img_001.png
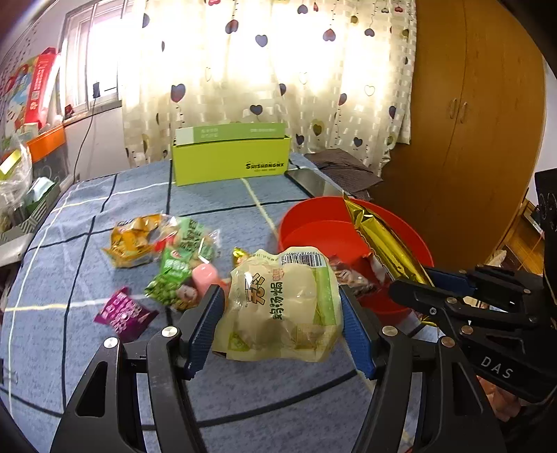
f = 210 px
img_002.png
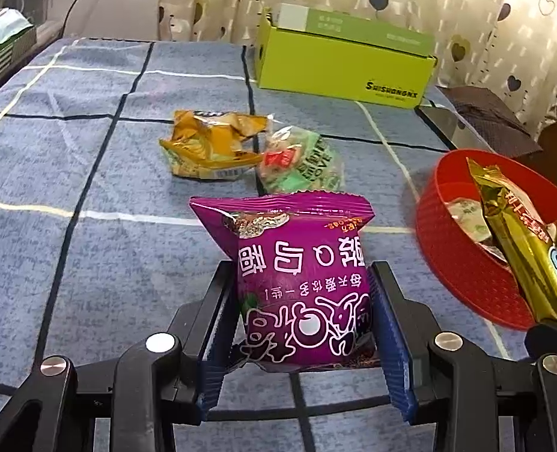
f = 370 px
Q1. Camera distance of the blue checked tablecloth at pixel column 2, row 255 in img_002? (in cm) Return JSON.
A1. {"result_cm": 22.6}

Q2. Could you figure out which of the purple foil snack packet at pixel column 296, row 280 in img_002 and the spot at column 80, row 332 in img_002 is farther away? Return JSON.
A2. {"result": "spot at column 80, row 332 in img_002"}

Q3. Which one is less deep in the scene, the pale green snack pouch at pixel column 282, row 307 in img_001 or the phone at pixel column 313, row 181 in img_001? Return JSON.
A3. {"result": "pale green snack pouch"}

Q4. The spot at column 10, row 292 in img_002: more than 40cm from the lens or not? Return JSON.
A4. {"result": false}

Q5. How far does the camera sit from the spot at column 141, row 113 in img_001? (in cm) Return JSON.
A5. {"result_cm": 48.6}

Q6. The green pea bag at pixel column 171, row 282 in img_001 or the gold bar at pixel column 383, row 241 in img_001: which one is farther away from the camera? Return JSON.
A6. {"result": "green pea bag"}

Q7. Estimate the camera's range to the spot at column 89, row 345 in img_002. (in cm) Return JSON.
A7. {"result_cm": 20.3}

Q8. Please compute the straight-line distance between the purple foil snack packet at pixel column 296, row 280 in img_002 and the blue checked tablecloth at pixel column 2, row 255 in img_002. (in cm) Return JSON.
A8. {"result_cm": 24.9}

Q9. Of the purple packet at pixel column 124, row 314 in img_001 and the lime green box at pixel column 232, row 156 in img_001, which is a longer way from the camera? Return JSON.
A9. {"result": "lime green box"}

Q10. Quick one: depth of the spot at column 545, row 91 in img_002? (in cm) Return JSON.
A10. {"result_cm": 81.8}

